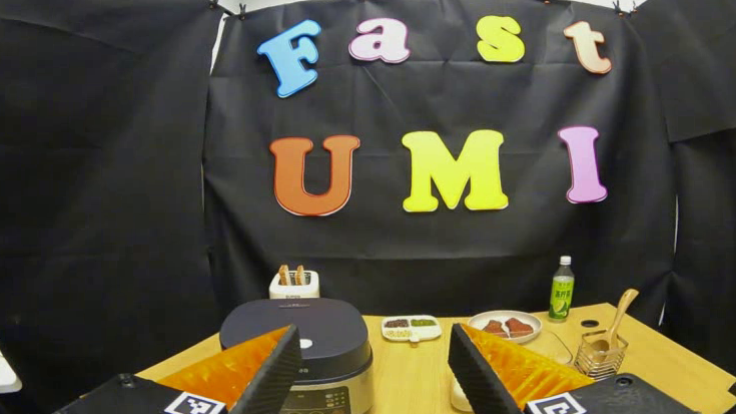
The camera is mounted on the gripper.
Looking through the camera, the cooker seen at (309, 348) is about 362 mm away.
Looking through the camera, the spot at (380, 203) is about 1043 mm away.
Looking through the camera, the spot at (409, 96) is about 1039 mm away.
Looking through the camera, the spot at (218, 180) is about 1079 mm away.
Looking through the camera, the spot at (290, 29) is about 1087 mm away.
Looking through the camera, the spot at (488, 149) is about 993 mm away.
